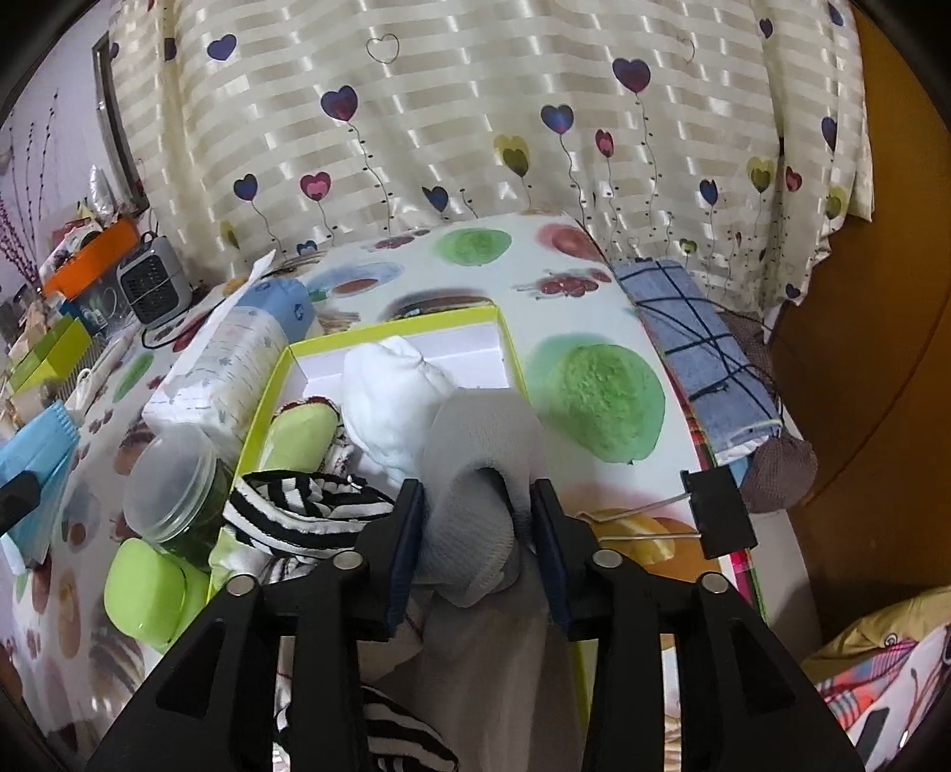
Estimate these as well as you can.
Operator: Teleop here, how wide is the grey sock near [483, 456] so I can set the jaws? A rough figure will do.
Robot: 3 cm
